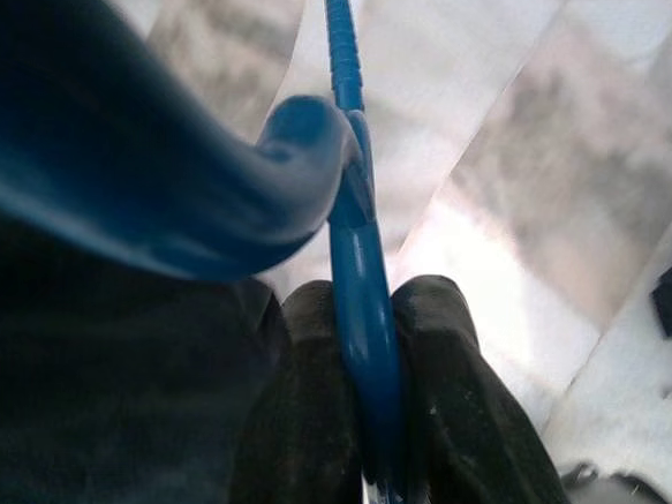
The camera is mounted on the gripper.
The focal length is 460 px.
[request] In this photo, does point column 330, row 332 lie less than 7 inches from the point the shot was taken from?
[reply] Yes.
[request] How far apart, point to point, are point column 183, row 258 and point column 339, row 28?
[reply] Around 3.3 inches.
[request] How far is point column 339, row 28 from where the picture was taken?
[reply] Around 4.7 inches.
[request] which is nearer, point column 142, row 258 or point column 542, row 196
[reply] Point column 142, row 258.
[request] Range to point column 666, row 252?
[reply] Around 24.0 inches.
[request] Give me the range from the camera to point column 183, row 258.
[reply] Around 2.5 inches.
